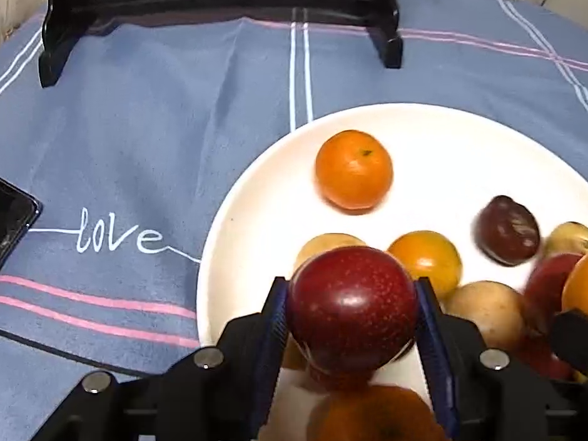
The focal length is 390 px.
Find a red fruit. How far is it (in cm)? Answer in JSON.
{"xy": [351, 308], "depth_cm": 9.1}
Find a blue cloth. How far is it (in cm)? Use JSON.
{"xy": [131, 117], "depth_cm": 24.4}
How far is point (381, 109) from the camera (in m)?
0.239
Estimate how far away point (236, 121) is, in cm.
25.7
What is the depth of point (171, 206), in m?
0.201
